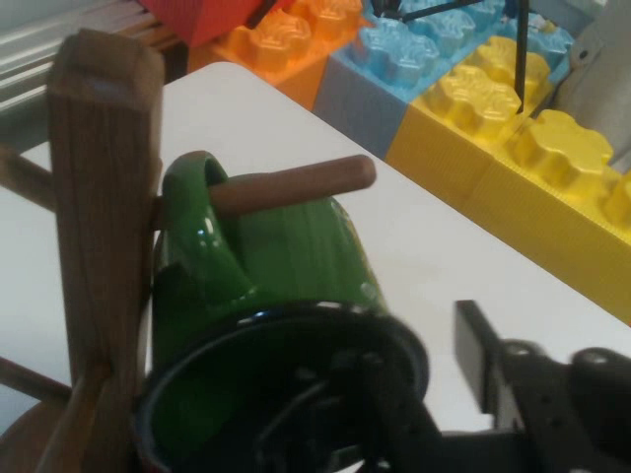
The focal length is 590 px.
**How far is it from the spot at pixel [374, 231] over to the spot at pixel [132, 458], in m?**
Roughly 0.347 m in a straight line.

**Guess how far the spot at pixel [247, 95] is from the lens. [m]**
0.655 m, roughly.

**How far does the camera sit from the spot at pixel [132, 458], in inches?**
I'd estimate 10.6 in.

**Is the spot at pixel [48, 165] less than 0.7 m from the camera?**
yes

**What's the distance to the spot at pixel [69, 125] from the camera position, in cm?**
The camera is 13.1 cm from the spot at pixel [69, 125].

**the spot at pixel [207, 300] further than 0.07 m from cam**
yes

